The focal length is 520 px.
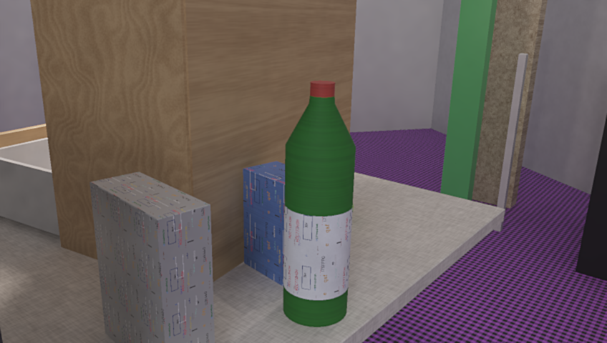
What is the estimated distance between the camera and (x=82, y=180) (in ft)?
2.66

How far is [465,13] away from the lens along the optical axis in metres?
2.36

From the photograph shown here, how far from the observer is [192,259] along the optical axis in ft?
1.76

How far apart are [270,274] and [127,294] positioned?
0.846 feet

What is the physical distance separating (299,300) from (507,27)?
7.844 feet

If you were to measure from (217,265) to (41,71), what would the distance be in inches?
15.63

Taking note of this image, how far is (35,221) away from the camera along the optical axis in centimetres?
93.0

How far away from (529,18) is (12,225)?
96.29 inches

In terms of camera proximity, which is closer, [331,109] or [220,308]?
[331,109]

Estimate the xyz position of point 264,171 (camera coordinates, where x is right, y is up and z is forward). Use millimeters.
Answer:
(-58, 1, 784)

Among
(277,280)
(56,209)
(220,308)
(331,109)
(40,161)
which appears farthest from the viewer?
(40,161)

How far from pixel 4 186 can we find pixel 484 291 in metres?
1.67

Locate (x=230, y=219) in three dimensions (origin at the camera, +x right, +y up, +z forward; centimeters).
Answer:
(-11.2, -7.3, 79.5)

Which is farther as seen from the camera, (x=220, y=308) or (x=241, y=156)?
(x=241, y=156)

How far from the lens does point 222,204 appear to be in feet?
2.53

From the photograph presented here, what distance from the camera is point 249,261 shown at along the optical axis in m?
0.83

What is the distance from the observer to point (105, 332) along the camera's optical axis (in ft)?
2.15

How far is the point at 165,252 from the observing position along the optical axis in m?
0.51

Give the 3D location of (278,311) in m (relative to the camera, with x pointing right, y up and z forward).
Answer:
(-0.035, -0.191, 0.713)

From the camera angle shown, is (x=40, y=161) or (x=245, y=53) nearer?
(x=245, y=53)

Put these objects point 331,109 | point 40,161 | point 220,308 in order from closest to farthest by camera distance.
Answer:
1. point 331,109
2. point 220,308
3. point 40,161

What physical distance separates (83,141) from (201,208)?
353mm

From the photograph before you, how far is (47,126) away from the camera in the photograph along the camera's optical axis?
0.82 m
